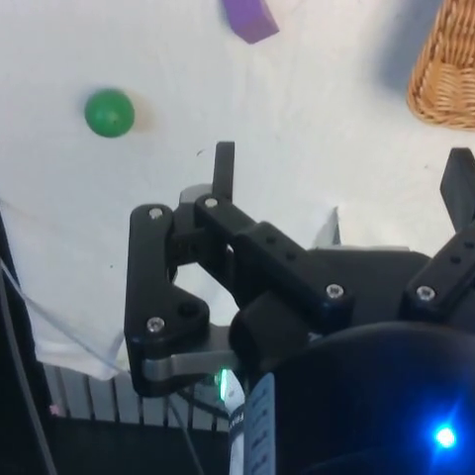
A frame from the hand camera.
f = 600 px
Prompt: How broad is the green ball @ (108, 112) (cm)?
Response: Just about 4.4 cm.

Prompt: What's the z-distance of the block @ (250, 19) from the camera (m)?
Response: Maybe 0.472 m.

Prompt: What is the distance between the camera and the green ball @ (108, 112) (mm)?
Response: Depth: 535 mm.

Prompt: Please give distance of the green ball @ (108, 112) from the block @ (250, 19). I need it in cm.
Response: Roughly 15.3 cm.

